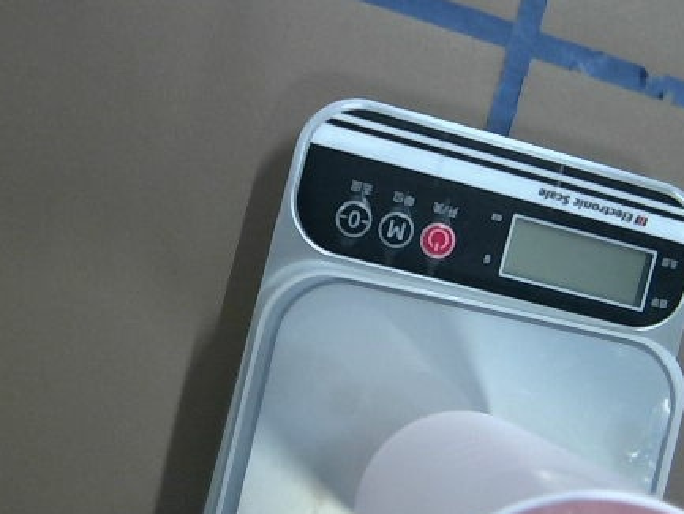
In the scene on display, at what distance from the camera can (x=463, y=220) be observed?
0.245m

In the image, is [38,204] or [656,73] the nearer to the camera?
[38,204]

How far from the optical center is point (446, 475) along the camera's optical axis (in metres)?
0.192

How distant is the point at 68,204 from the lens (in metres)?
0.240

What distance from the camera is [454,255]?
0.807 ft

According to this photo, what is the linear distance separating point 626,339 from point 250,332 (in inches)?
4.76

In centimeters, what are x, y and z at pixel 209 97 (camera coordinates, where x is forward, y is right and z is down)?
(24.5, -4.5, -5.4)

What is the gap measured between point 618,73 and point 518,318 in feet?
0.338

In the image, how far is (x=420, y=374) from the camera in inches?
9.25

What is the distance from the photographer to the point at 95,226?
0.794 ft

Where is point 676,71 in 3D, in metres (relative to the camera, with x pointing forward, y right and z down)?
(0.275, 0.124, -0.069)

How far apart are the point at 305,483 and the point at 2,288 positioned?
0.117 m

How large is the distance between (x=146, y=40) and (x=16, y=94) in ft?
0.149

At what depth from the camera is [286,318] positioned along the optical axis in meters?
0.228

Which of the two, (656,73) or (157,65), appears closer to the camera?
(157,65)

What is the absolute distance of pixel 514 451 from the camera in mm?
205

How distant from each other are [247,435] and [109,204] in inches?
3.47

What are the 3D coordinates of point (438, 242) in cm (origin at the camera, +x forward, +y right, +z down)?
(24.5, 3.2, -0.5)

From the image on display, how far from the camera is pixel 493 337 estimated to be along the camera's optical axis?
0.781 ft

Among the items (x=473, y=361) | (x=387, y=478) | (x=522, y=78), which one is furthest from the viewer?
(x=522, y=78)

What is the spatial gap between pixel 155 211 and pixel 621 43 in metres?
0.178

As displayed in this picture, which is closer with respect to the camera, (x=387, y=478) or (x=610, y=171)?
(x=387, y=478)

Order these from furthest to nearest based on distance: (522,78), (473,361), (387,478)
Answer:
(522,78)
(473,361)
(387,478)
